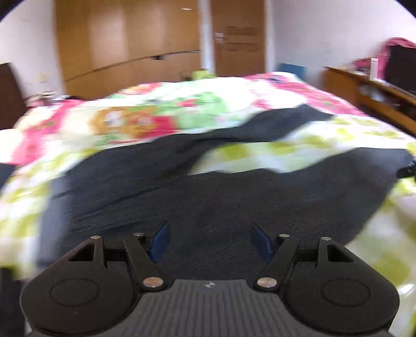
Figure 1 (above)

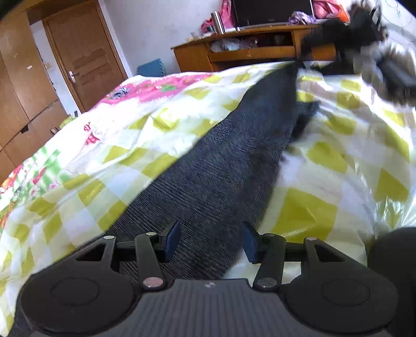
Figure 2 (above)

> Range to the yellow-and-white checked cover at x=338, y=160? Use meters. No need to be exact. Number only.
0.2
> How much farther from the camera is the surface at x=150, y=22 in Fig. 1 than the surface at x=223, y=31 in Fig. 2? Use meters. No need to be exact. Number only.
0.4
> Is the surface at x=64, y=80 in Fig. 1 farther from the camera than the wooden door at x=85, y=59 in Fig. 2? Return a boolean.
False
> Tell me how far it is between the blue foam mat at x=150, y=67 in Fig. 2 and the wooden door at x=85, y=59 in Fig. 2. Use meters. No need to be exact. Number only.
1.0
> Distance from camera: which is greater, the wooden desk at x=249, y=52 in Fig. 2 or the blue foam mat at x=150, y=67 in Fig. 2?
blue foam mat
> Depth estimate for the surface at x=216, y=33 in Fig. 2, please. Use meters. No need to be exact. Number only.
1.1
